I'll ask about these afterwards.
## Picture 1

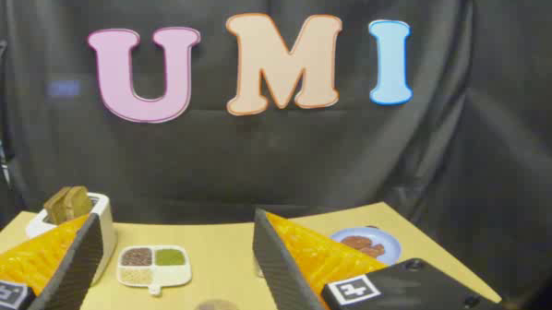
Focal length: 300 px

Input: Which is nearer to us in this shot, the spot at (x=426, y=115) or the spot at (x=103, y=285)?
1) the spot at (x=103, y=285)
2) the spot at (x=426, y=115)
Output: 1
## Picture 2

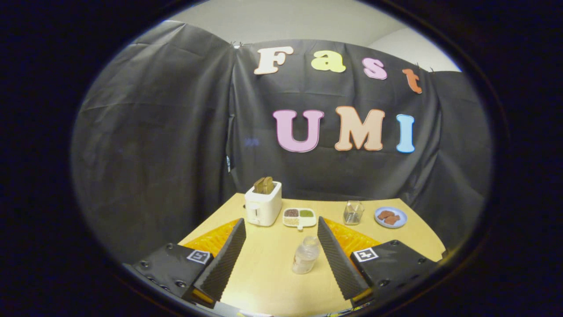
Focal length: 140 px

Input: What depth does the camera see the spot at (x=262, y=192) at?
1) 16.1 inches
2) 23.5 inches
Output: 2
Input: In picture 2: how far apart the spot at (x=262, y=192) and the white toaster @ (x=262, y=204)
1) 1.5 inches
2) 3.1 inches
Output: 2
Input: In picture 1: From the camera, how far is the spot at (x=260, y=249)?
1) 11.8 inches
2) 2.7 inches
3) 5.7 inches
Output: 3
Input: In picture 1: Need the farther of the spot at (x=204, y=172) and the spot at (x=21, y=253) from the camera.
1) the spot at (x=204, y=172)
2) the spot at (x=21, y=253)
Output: 1
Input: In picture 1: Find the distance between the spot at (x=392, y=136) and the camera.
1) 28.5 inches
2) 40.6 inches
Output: 2
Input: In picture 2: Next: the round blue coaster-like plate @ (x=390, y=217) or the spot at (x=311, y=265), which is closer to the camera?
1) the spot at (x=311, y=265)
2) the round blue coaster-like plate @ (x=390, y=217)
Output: 1
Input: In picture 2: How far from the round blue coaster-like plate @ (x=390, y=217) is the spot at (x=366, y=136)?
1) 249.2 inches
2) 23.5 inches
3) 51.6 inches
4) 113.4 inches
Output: 2
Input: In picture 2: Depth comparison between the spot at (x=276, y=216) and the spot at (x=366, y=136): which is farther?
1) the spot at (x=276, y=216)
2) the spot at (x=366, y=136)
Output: 2
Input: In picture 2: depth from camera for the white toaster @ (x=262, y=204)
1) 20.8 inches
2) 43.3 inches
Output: 1
